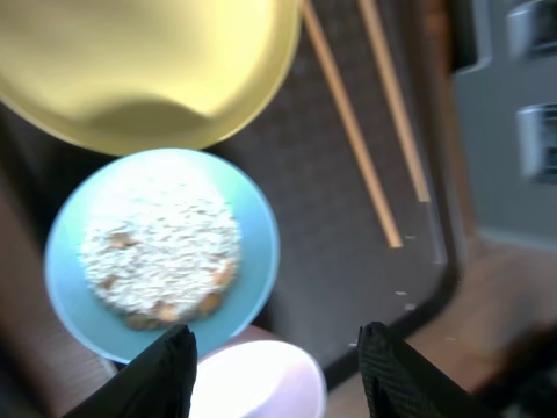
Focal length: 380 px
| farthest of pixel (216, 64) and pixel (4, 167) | Pixel (216, 64) |
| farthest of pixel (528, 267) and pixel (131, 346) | Pixel (528, 267) |
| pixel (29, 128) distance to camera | 7.9 in |
